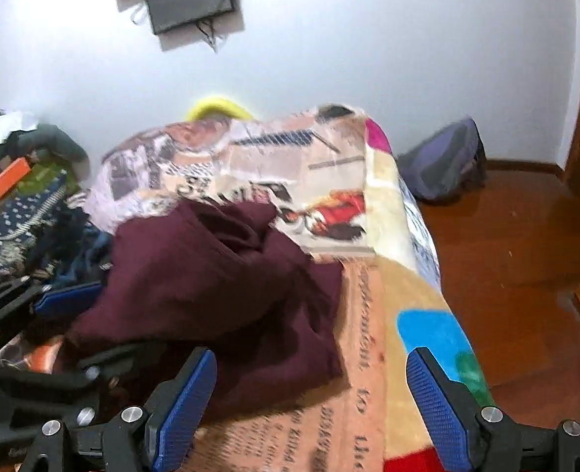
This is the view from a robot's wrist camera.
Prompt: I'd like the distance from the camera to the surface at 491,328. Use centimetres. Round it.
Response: 78cm

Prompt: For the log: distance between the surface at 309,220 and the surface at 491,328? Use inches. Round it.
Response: 28in

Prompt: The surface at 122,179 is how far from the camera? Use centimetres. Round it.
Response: 67cm

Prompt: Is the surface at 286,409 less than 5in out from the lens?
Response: No

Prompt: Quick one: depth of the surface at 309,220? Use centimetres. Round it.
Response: 54cm

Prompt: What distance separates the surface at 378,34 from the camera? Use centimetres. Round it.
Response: 113cm

